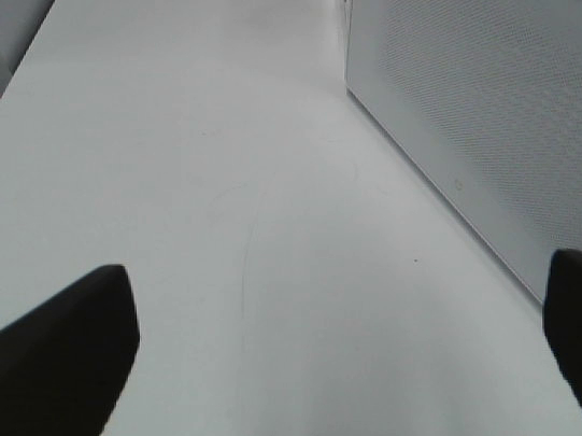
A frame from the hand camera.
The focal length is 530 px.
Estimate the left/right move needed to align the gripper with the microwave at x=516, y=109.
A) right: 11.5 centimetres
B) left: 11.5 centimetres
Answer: A
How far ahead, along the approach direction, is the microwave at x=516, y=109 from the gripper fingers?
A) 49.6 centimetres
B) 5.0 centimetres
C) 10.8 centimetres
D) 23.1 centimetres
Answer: D
